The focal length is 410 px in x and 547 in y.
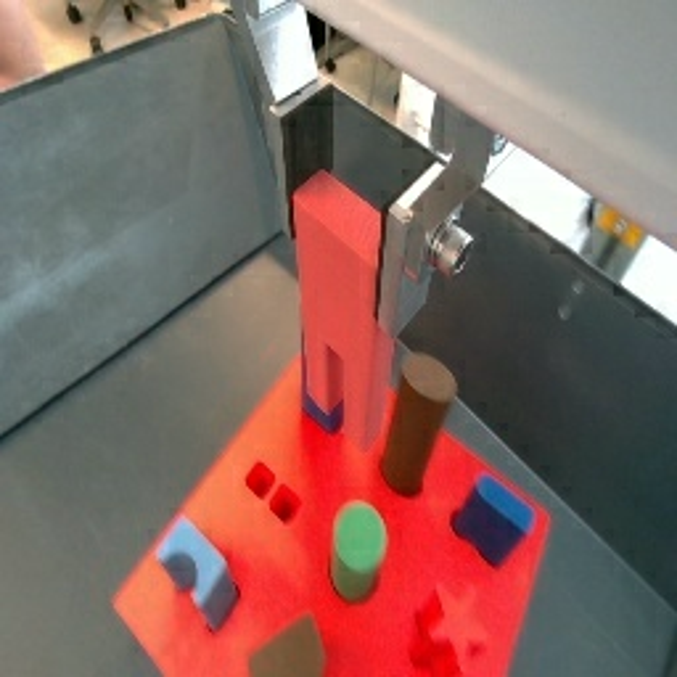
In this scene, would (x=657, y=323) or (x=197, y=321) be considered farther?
(x=197, y=321)

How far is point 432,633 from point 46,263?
41.5cm

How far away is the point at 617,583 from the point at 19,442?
538mm

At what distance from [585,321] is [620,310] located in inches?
0.94

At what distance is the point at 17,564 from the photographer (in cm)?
33.0

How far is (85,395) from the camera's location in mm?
407

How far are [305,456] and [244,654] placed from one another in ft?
0.370

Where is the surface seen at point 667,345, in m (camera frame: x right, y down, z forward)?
(0.239, 0.004, 0.290)

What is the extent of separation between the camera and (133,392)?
1.346 feet

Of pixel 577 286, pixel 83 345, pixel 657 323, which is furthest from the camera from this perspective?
pixel 83 345

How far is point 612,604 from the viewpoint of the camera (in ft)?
1.105

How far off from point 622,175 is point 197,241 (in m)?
0.465

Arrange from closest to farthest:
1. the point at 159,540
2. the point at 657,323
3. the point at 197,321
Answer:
the point at 657,323, the point at 159,540, the point at 197,321

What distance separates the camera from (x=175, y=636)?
268 millimetres

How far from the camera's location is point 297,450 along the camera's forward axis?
336 mm

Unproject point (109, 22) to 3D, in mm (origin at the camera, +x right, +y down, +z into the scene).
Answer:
(-1268, -1360, 2343)

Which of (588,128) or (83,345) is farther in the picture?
(83,345)

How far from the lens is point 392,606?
0.282m

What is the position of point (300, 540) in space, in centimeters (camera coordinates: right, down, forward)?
(-2.2, 11.1, 30.1)

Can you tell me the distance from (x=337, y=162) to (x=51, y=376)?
33.8 cm

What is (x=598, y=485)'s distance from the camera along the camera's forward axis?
35.1 centimetres

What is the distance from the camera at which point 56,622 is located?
31.2 centimetres
